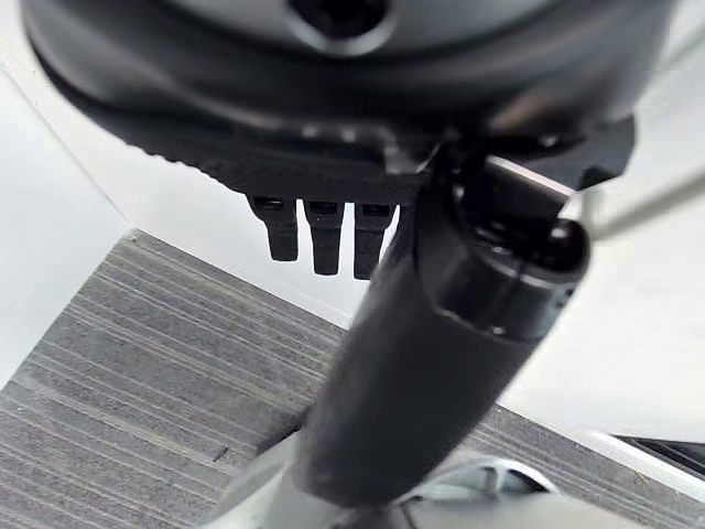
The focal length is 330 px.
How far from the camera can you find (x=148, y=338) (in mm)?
598

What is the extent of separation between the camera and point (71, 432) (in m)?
0.533

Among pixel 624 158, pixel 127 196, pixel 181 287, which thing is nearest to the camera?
pixel 624 158

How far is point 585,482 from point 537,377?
0.431m

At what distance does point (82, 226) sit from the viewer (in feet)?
1.703

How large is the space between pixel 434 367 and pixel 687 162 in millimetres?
124

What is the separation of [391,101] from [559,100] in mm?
23

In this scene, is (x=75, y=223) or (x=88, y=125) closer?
(x=88, y=125)

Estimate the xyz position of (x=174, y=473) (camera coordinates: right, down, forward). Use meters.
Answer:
(-0.320, 0.325, 0.554)

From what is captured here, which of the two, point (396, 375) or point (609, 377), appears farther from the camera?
point (609, 377)

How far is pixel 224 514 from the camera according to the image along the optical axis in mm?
141

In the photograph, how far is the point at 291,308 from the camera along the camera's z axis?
26.58 inches

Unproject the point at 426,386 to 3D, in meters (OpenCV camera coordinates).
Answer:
(0.011, 0.021, 0.063)

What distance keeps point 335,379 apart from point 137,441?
25.73 inches

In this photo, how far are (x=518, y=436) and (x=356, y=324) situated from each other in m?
0.785

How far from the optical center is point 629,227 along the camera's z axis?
0.151 meters

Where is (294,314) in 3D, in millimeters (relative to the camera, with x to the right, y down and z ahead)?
(-148, 75, 674)

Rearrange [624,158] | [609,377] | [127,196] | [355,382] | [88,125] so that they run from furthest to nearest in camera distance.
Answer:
1. [127,196]
2. [609,377]
3. [88,125]
4. [355,382]
5. [624,158]

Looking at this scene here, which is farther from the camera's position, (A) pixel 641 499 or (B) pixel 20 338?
(A) pixel 641 499

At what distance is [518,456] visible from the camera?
69.7 cm

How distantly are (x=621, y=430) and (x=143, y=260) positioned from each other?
0.936m

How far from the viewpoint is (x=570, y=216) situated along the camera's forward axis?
157mm

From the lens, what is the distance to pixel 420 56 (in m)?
0.043
